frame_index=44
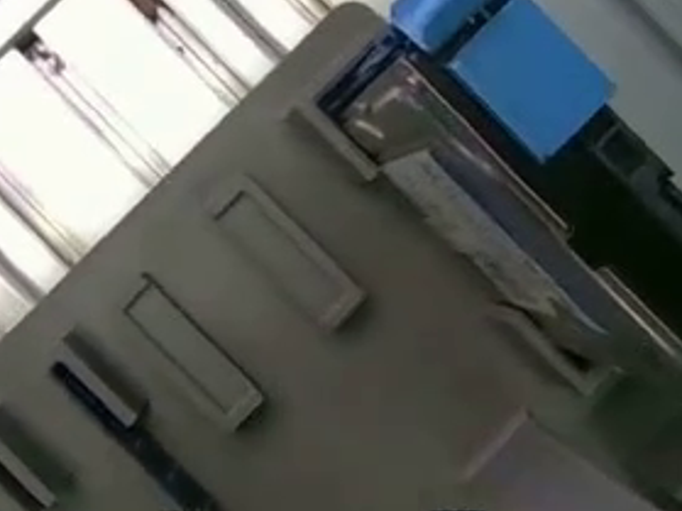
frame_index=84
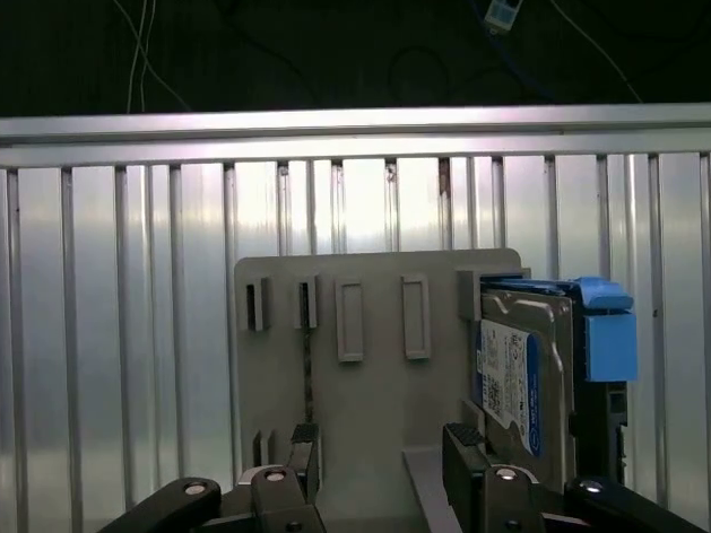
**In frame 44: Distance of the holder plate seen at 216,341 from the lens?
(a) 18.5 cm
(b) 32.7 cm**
b

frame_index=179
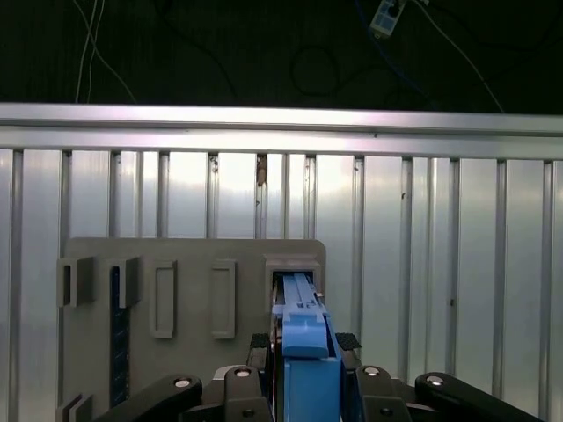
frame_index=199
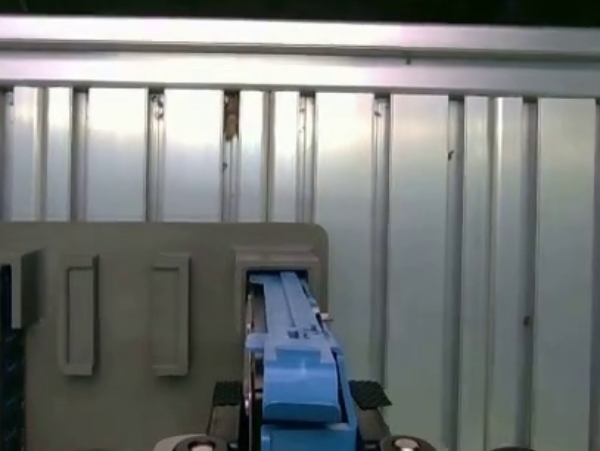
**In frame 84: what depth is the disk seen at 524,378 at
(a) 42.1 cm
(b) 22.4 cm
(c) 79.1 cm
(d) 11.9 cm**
b

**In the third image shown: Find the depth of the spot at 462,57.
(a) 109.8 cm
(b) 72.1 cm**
a

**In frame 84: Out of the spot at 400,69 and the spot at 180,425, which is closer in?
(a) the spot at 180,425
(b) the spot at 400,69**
a

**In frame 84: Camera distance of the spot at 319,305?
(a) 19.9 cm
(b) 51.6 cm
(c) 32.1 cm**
c

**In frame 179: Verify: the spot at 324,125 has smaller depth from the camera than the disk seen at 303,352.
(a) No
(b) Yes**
a

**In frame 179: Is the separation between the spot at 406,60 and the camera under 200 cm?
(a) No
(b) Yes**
b

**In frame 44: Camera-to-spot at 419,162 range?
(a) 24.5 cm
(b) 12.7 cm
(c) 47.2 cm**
a

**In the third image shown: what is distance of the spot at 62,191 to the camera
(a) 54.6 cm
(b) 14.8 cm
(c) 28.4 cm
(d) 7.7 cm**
c

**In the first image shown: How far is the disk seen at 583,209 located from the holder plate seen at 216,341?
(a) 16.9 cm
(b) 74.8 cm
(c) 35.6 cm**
a

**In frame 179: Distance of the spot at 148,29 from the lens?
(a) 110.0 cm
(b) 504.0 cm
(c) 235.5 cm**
a

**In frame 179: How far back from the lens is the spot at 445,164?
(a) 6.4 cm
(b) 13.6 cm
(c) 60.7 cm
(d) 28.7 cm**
d

